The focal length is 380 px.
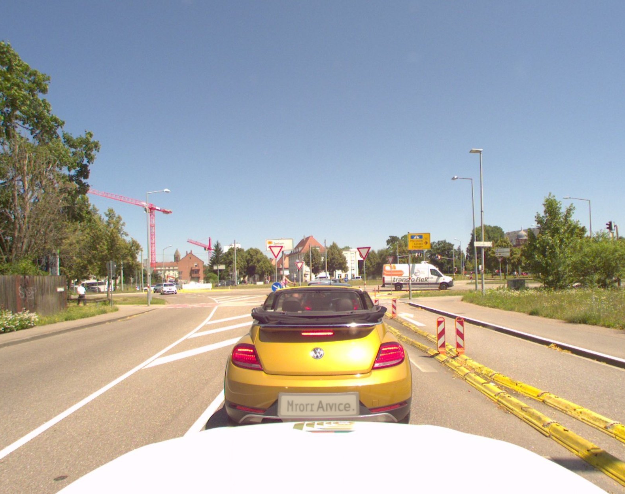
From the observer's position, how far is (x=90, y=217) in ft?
79.6

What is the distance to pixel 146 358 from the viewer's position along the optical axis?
7.88 m

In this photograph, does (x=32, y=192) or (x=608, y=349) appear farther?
(x=32, y=192)

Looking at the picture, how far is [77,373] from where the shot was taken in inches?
262

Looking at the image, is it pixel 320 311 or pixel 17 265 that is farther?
pixel 17 265

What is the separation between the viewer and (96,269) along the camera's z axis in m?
41.1

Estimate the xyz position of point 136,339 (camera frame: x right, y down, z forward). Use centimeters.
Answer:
(-510, 266, 1104)

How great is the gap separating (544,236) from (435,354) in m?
19.7

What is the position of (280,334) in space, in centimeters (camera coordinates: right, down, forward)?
(-29, 81, 354)

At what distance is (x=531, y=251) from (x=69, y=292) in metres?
25.7

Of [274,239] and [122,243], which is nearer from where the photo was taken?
[274,239]

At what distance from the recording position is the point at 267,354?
3.37 m

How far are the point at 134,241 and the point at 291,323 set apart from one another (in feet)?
120

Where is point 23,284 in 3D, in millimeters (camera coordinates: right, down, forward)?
(-11728, 1543, 15742)

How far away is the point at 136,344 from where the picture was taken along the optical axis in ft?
32.5

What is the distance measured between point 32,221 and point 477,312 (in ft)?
71.4

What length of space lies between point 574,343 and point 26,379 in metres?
10.4

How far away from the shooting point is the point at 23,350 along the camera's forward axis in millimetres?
9958

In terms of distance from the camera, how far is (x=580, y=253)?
73.3 feet

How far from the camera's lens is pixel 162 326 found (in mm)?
14224

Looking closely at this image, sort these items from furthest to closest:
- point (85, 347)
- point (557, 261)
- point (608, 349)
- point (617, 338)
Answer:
point (557, 261), point (85, 347), point (617, 338), point (608, 349)

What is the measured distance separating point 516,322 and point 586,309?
70.2 inches

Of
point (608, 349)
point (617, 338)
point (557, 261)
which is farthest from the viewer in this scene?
point (557, 261)
